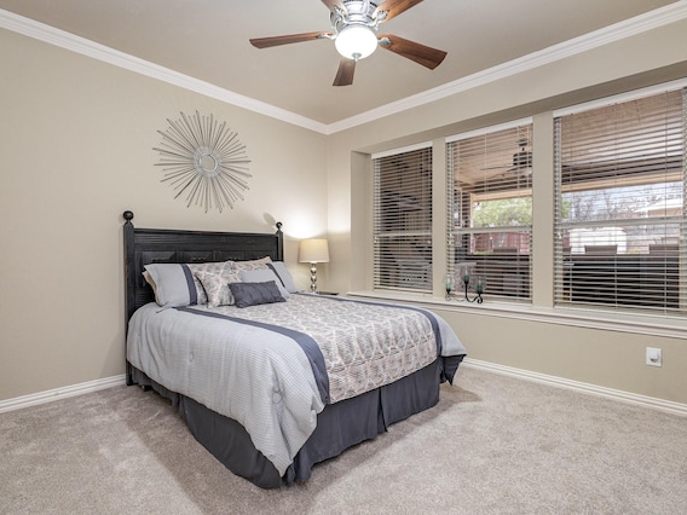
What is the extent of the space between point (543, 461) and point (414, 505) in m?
0.83

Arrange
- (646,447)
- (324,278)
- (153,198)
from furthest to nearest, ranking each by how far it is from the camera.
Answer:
(324,278)
(153,198)
(646,447)

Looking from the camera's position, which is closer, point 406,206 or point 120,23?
point 120,23

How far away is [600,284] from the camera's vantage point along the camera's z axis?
128 inches

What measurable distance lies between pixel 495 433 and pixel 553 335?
50.5 inches

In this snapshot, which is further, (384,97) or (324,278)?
(324,278)

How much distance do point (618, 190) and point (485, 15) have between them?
1738mm

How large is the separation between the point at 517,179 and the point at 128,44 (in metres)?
3.56

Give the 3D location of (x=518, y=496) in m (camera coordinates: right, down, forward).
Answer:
(0.79, 1.08, 1.77)

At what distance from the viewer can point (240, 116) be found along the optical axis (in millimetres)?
4144

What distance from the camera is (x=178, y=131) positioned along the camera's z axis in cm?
366

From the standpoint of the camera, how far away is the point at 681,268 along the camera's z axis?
2865mm

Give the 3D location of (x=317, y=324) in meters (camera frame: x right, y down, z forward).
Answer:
(-0.15, 0.40, 2.32)

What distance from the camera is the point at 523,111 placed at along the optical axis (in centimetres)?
353

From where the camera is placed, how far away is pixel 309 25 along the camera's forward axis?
9.43 feet

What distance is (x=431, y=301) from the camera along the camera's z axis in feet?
13.5

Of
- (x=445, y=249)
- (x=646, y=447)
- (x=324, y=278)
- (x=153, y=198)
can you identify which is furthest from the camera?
(x=324, y=278)

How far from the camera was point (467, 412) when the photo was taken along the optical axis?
8.75 feet

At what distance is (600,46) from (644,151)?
0.87 metres

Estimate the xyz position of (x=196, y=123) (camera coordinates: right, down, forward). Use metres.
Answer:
(-1.41, -1.29, 3.79)

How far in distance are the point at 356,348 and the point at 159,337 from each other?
1.44 meters

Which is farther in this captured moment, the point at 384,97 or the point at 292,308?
the point at 384,97

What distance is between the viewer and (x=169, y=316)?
9.15ft
